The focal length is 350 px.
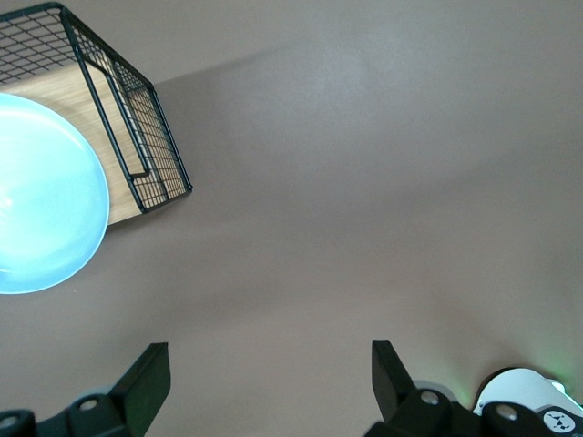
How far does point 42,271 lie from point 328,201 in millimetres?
365

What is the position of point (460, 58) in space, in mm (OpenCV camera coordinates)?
(250, -242, 525)

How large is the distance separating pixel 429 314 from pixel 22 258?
1.853 feet

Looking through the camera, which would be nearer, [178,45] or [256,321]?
[178,45]

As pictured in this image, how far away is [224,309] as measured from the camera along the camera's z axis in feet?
1.783

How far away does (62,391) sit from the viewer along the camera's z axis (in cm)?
53.4

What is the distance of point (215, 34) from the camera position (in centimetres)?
47.8

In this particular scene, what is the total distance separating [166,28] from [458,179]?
1.579 feet

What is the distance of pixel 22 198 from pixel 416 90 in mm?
512

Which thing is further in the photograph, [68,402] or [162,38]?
[68,402]

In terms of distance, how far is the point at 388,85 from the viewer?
1.700 feet

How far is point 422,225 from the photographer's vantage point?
0.561m

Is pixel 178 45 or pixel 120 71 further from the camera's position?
pixel 178 45

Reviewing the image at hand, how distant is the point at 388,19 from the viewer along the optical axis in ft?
1.651

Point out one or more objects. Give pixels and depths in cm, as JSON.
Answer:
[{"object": "plate", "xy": [37, 201], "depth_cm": 33.4}]

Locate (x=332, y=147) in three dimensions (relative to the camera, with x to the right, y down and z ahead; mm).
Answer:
(58, -108, 523)

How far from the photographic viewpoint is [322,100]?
0.510m

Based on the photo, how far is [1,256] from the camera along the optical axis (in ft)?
1.102
